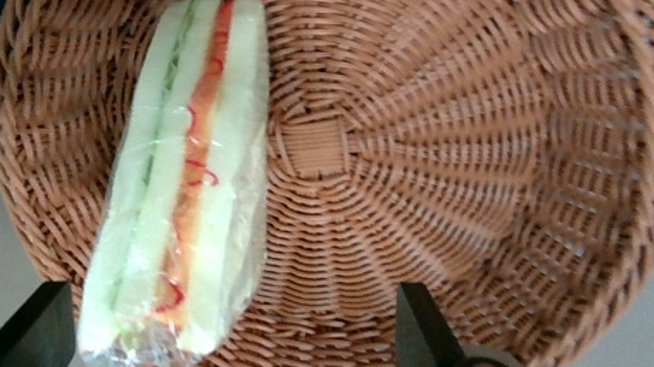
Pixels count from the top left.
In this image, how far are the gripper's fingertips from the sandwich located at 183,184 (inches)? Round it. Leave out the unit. 2
